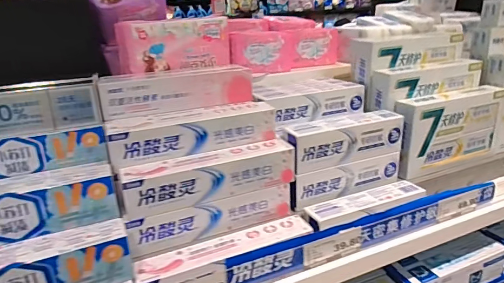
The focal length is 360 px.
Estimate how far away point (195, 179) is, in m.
0.462
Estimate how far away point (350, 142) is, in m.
0.536
